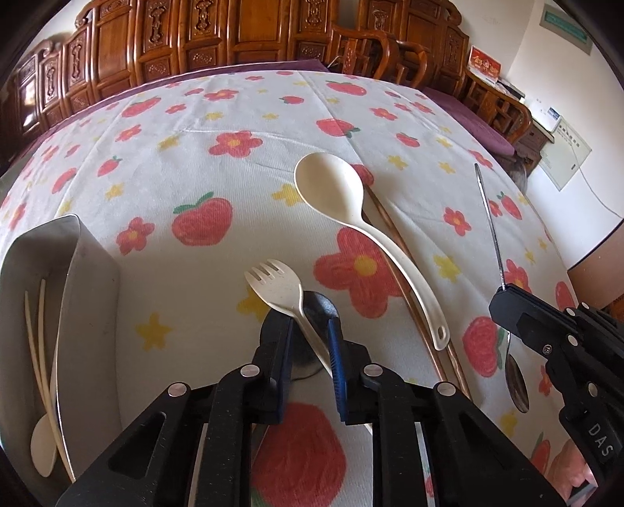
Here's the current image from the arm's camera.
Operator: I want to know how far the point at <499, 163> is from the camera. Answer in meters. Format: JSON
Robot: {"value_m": 0.752}
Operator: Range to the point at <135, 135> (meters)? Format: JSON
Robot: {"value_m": 0.222}
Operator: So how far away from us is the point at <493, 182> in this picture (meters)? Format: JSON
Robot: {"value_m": 0.271}
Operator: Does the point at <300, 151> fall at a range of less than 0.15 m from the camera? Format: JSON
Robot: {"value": false}
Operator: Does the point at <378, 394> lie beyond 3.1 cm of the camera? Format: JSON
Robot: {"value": true}
